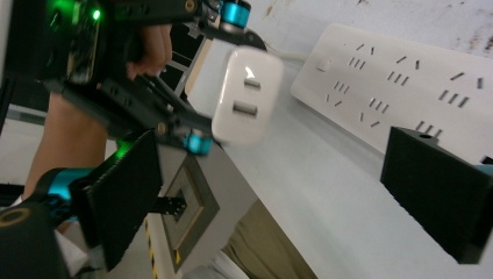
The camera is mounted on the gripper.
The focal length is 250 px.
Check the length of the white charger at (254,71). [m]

That's around 0.053 metres.

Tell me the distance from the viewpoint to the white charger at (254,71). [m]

Looks like 0.130 metres.

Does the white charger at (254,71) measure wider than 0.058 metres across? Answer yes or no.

No.

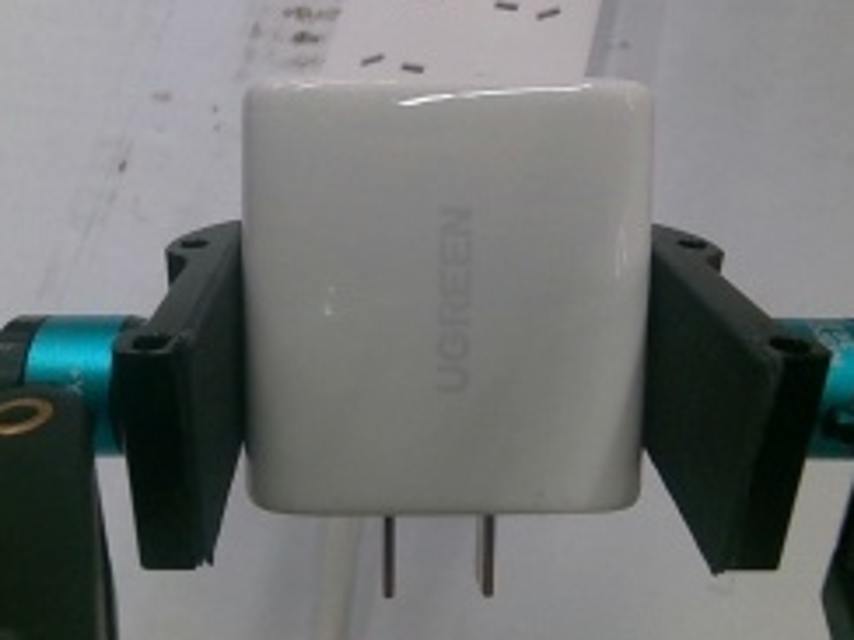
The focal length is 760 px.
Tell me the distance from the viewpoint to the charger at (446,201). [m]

Looks like 0.093 metres.

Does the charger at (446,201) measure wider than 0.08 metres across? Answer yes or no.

No.

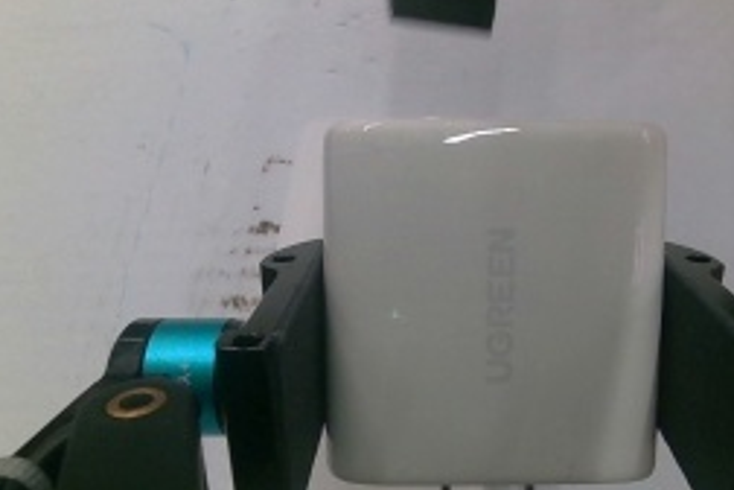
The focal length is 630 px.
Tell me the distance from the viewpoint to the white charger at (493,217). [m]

Looks like 0.092 metres.

